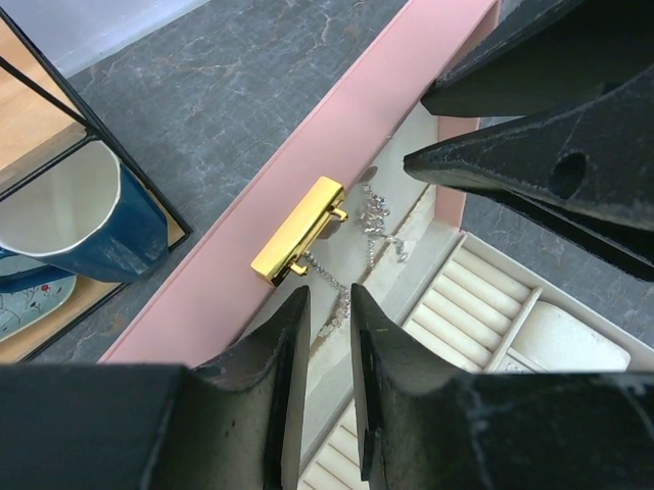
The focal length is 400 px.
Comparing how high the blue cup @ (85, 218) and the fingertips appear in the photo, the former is higher.
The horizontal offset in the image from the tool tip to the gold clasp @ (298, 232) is 0.7 cm to the left.
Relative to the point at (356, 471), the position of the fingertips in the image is higher.
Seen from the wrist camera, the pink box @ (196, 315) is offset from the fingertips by 3.4 cm to the left.
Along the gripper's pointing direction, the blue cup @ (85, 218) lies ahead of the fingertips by 13.3 cm.
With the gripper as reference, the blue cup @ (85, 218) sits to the left.
